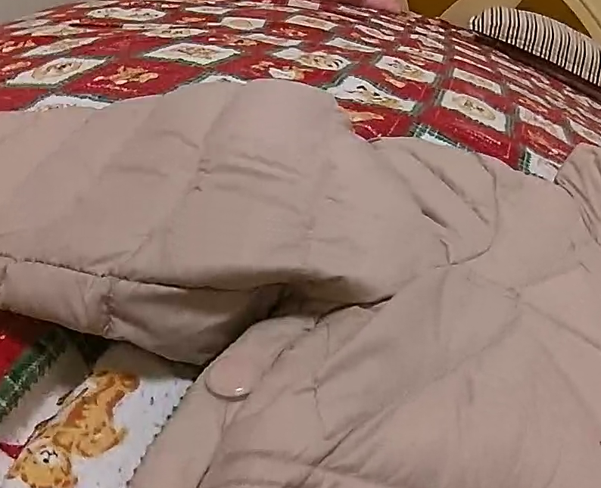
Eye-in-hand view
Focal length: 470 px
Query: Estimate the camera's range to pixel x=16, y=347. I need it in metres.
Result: 0.134 m
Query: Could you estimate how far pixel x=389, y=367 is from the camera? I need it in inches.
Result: 4.3 in
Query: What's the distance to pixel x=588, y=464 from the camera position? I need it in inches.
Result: 4.1 in
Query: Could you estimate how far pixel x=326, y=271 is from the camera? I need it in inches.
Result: 5.1 in
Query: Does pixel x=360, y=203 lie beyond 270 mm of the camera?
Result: no
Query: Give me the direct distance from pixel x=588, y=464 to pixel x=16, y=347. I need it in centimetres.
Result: 18.5 cm
